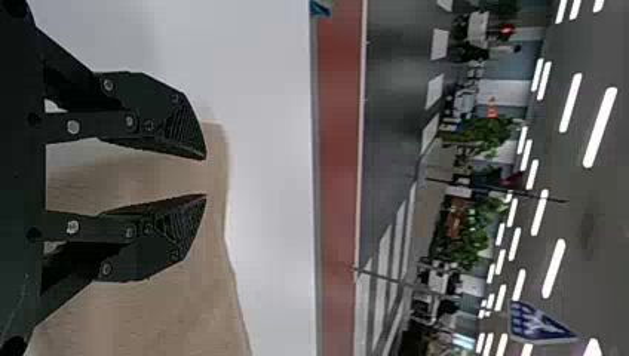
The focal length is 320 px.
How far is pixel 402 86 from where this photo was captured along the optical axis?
4494mm

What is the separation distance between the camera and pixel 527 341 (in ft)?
8.686

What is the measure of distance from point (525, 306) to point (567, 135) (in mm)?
5642

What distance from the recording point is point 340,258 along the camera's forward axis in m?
3.421

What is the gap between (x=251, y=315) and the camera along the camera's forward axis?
45.4 centimetres

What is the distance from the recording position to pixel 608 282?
3.921 meters

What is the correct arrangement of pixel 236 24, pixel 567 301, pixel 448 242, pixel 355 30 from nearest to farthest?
pixel 236 24
pixel 355 30
pixel 567 301
pixel 448 242

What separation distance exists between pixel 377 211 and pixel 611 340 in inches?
116.87

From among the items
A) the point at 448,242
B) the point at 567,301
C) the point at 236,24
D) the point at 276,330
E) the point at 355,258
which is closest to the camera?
the point at 236,24

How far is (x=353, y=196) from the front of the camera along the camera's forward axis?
345.7 cm

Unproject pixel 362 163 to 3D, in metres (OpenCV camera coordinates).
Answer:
(0.526, -0.140, 3.531)

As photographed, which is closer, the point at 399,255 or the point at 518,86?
the point at 399,255

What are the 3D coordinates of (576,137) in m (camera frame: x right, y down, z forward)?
(5.166, -0.780, 6.278)

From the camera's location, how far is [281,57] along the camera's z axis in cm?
39.9

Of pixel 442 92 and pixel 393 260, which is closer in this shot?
pixel 393 260

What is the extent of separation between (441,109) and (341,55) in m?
6.737

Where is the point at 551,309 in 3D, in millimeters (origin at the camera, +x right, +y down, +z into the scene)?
(4310, 2421, 5796)

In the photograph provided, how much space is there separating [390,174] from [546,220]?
4988 millimetres

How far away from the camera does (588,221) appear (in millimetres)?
4899

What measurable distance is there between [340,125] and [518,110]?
13.537 m

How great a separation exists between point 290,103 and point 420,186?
700.9 cm

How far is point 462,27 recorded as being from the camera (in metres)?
9.549

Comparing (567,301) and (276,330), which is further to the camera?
(567,301)
